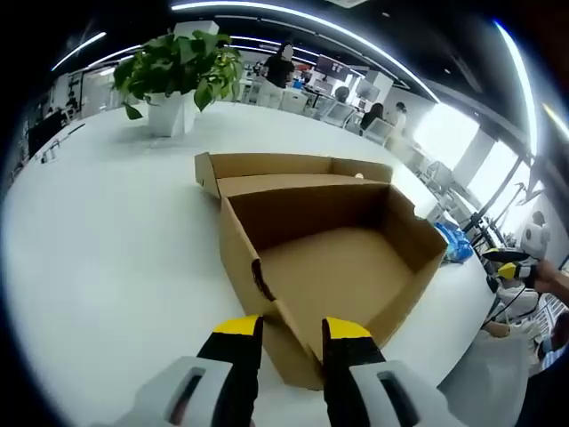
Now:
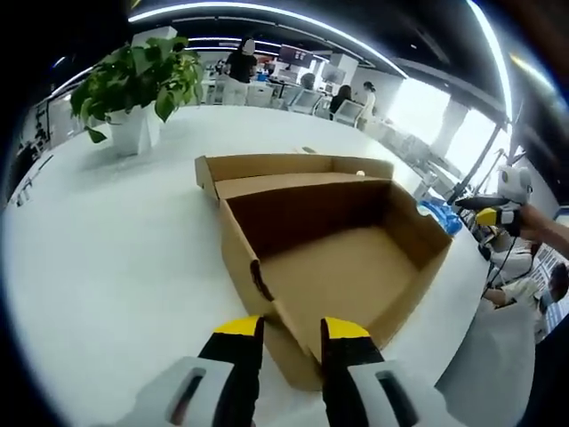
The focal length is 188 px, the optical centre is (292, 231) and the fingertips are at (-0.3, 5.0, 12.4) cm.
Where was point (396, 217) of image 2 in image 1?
[394, 222]
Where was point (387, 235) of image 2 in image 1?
[385, 239]
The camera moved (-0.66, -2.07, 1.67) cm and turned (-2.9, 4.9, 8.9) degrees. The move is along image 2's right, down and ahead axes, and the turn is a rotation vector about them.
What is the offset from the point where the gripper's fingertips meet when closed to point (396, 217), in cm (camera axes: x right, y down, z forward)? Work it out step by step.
Same point in image 1: (394, 222)
Lens distortion: too large to triangulate
Depth by eye ≈ 28.5 cm
Right of the camera ≈ 17.8 cm
Down from the camera ≈ -2.4 cm
From the fingertips = (right, down, depth) − fingertips = (17.8, -2.4, 28.5) − (-0.3, 5.0, 12.4) = (18.1, -7.4, 16.1) cm
Is that point where the fingertips would close? no
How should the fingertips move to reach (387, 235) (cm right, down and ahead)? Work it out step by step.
Same point in image 1: (385, 239)
Lens distortion: too large to triangulate
Depth by eye ≈ 30.3 cm
Right of the camera ≈ 16.8 cm
Down from the camera ≈ 0.7 cm
From the fingertips = (right, down, depth) − fingertips = (16.8, 0.7, 30.3) − (-0.3, 5.0, 12.4) = (17.1, -4.3, 17.9) cm
Is that point where the fingertips would close? no
